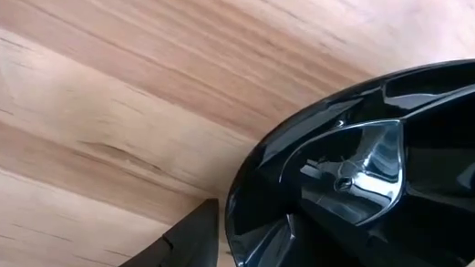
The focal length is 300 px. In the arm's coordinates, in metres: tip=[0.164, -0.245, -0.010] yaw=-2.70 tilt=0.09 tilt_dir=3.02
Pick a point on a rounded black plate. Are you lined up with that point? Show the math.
Rounded black plate: at (373, 185)
Spot straight below the gripper: (261, 208)
Gap right in the picture: about 0.037 m
Gap up in the picture: about 0.012 m
Picture right, in the arm's axes = (cos(yaw), sin(yaw)) = (cos(-2.70), sin(-2.70)) = (-0.904, -0.427)
Picture up, in the arm's axes = (-sin(yaw), cos(yaw)) = (0.427, -0.904)
Move = gap right * picture right + gap up * picture up = 0.037 * (-0.904, -0.427) + 0.012 * (0.427, -0.904) = (-0.028, -0.027) m
New position = tip + move = (0.164, -0.245) + (-0.028, -0.027) = (0.136, -0.272) m
Length of the move = sqrt((-0.028)^2 + (-0.027)^2) = 0.039 m
Lined up (within 0.02 m)? 0.039 >= 0.02, so no
